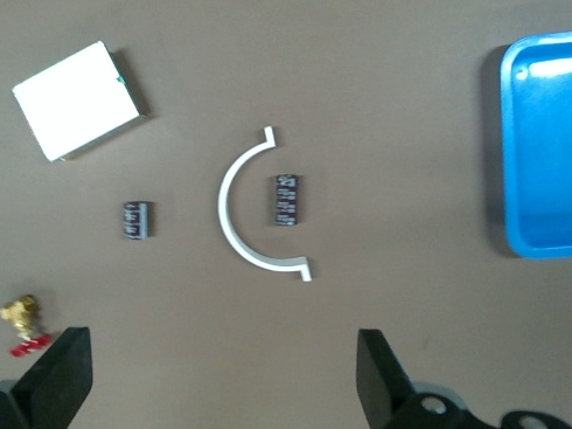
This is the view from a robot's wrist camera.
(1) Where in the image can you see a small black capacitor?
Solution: (140,219)
